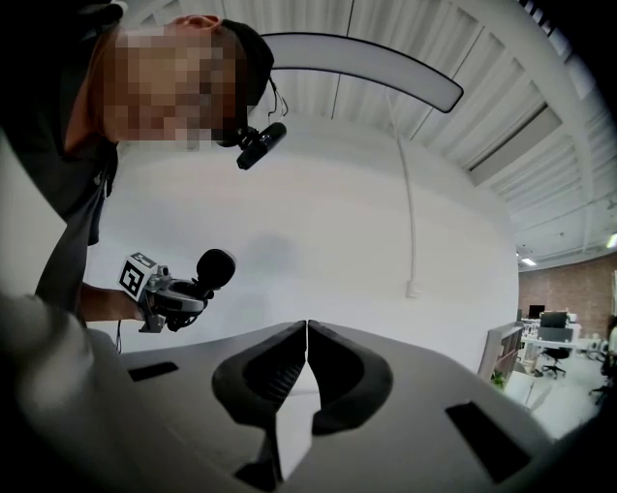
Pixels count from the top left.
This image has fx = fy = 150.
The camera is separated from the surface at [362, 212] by 28.4 inches.
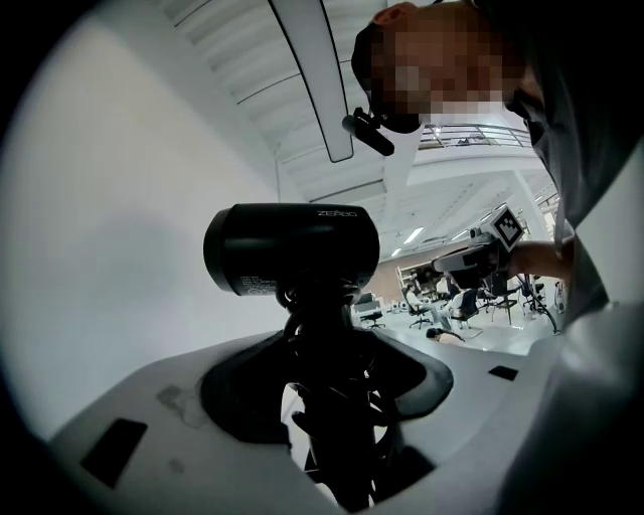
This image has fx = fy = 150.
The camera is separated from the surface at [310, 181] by 61.6 inches.
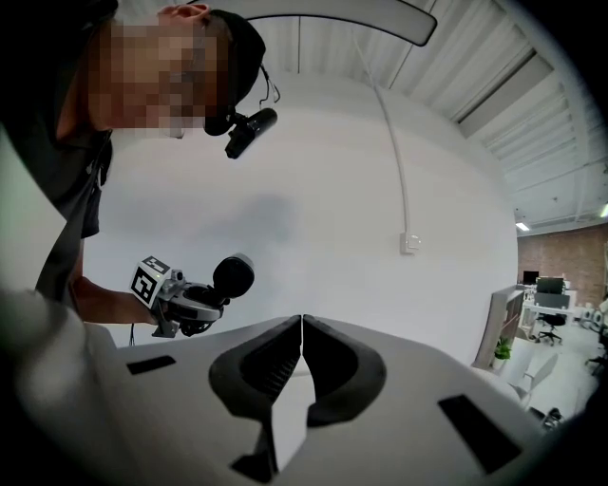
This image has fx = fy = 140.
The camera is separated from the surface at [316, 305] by 20.4 inches.
